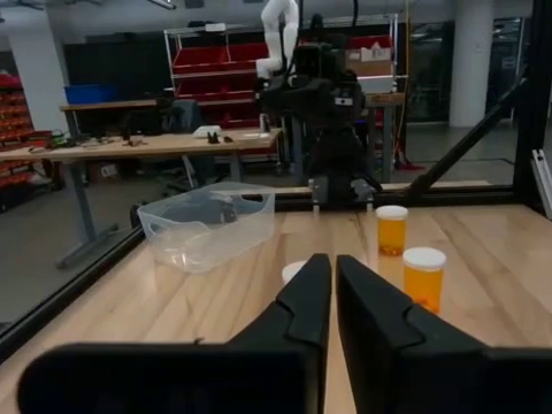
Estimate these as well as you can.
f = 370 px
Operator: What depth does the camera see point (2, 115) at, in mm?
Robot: Close to 4289 mm.
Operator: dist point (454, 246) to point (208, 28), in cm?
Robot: About 487.2 cm.
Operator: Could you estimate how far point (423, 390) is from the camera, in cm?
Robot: Its depth is about 4.8 cm.
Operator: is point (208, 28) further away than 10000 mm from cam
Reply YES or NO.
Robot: NO
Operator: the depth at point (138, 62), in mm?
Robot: About 4899 mm.
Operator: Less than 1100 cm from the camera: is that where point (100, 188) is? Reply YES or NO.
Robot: YES
